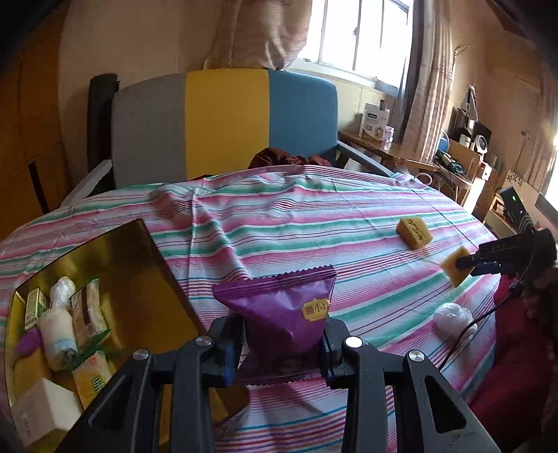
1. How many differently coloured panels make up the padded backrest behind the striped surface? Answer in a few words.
Three panels
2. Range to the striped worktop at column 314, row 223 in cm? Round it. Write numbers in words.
thirty-eight centimetres
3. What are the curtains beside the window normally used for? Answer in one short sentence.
They are used to block light and give privacy.
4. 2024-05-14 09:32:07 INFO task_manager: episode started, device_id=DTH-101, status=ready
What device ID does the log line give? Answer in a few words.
DTH-101
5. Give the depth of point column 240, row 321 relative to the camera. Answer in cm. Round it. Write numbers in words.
ten centimetres
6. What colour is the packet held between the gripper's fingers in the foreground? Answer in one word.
Purple
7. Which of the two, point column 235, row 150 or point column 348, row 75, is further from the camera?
point column 348, row 75
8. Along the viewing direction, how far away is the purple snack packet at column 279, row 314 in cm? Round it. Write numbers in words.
eight centimetres
